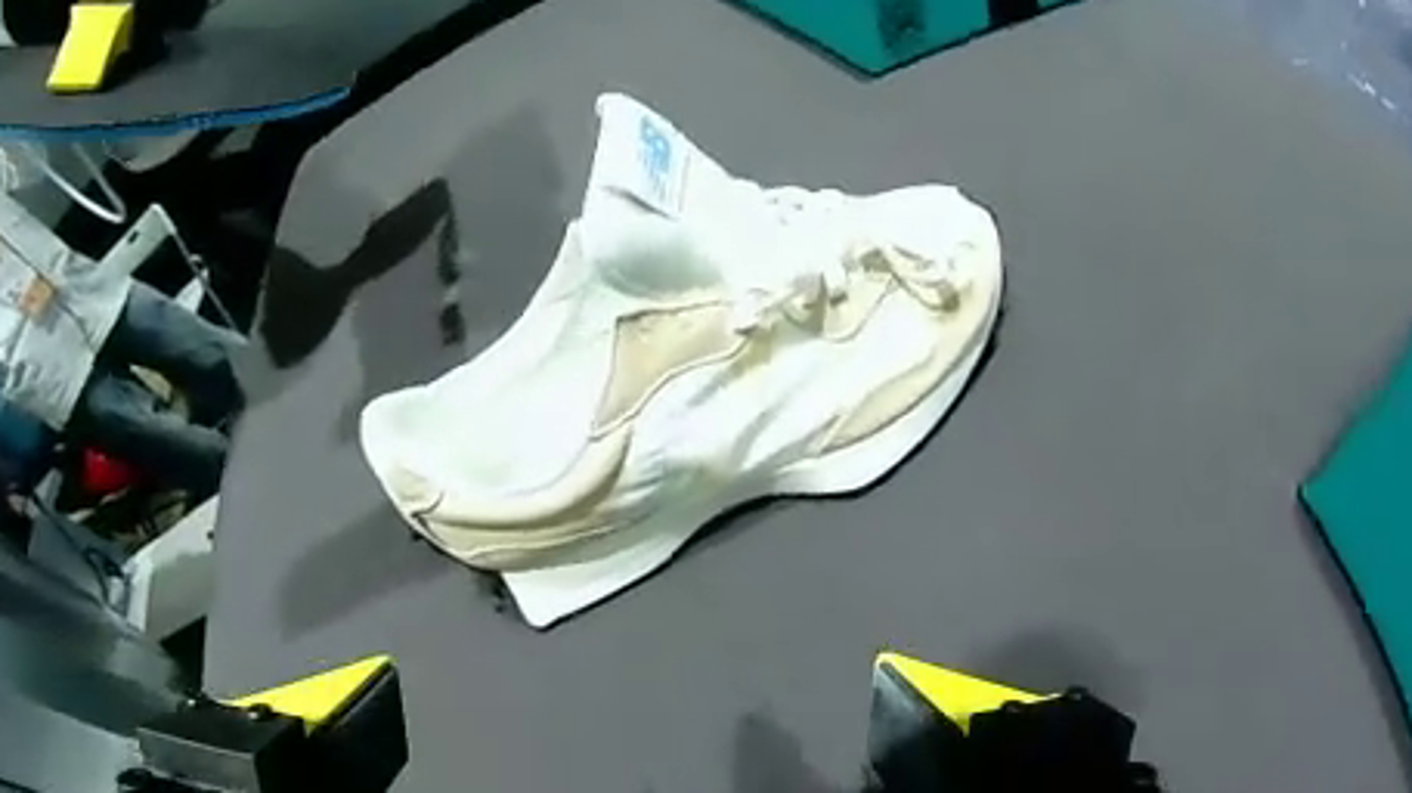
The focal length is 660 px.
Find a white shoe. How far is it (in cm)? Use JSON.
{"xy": [729, 342], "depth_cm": 22.1}
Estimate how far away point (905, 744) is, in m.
0.092
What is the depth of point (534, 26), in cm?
78.0
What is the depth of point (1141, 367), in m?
0.234
